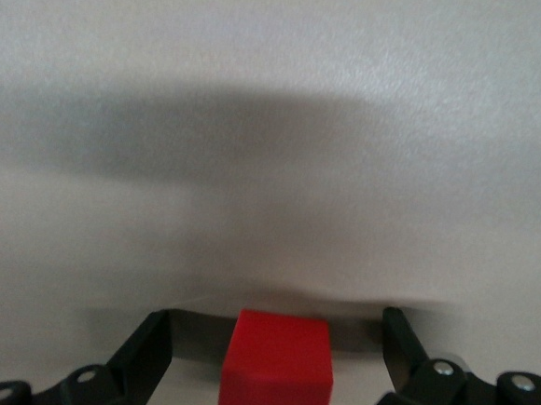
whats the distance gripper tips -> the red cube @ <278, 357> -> 4.6 cm, roughly.
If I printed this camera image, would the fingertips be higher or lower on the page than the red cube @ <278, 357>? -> In the camera image, the fingertips appear higher than the red cube @ <278, 357>.
